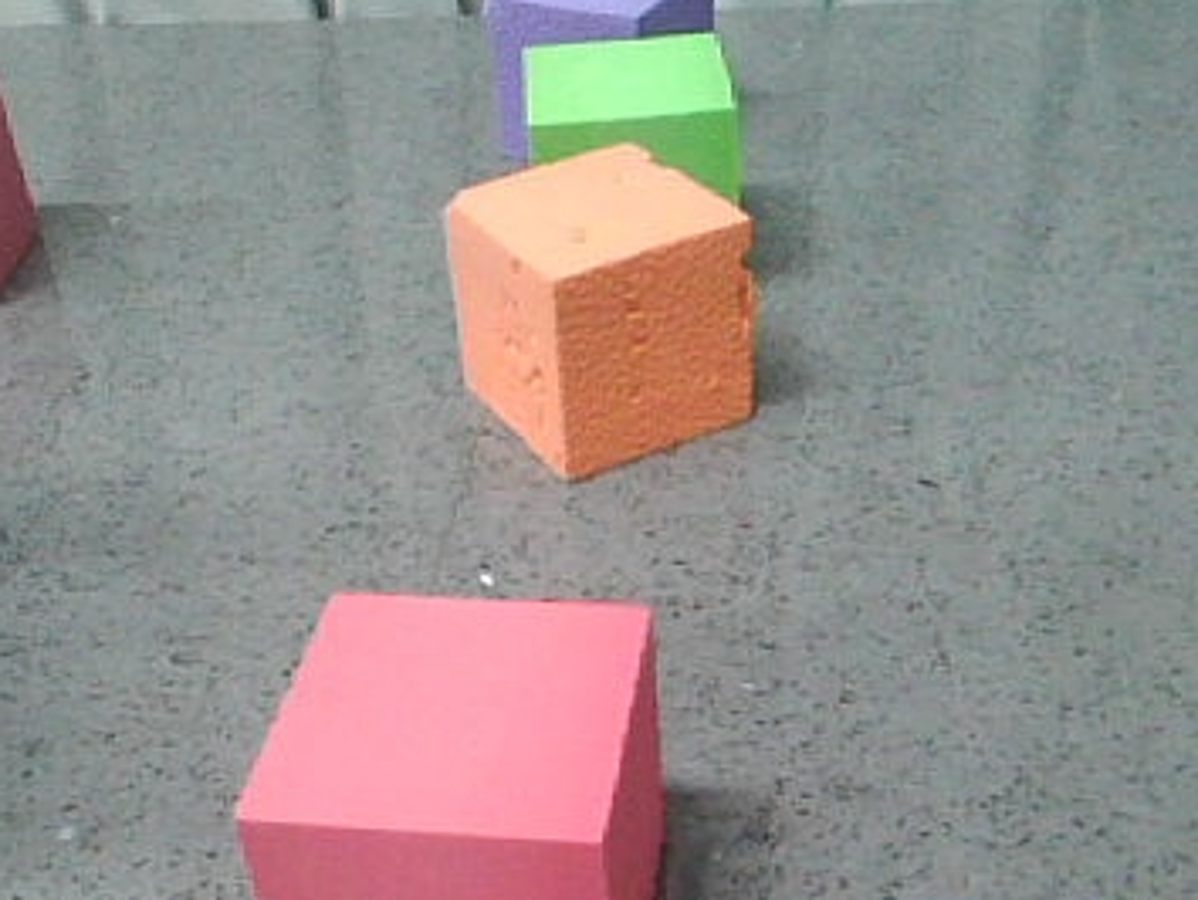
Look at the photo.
Input: Check this for me: is the notched block near column 600, row 265 narrower than 5 cm? (yes/no)
Output: no
Input: i need to know: does the pink cube near column 451, row 813 go farther from the camera or closer to the camera when it's moved to the notched block near column 600, row 265?
Output: farther
Input: In the image, should the notched block near column 600, row 265 move up or down to reach the pink cube near column 451, row 813?
Output: down
